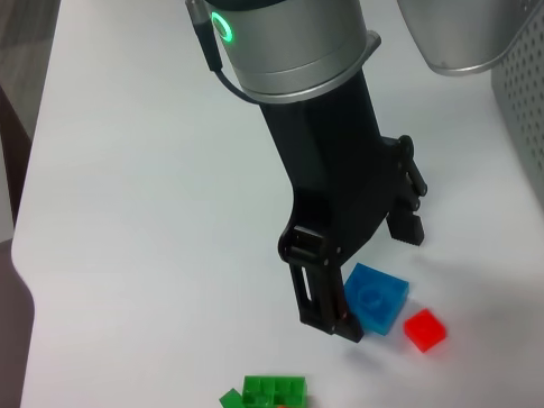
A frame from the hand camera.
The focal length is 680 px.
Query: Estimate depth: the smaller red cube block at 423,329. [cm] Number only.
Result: 35
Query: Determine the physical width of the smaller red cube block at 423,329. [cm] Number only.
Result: 2
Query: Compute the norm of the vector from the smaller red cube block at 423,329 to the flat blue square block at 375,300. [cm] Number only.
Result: 3
